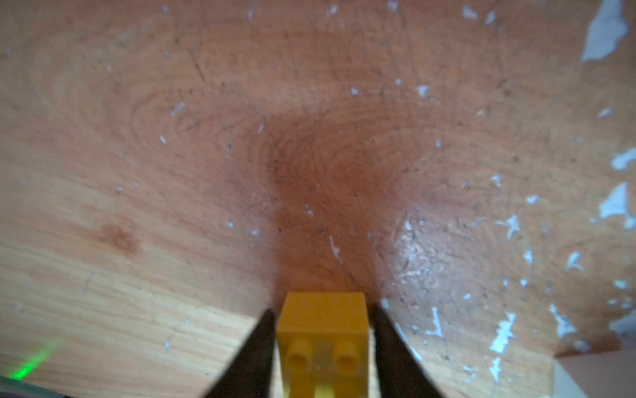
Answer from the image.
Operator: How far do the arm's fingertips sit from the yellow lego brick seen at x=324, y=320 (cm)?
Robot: 1.7
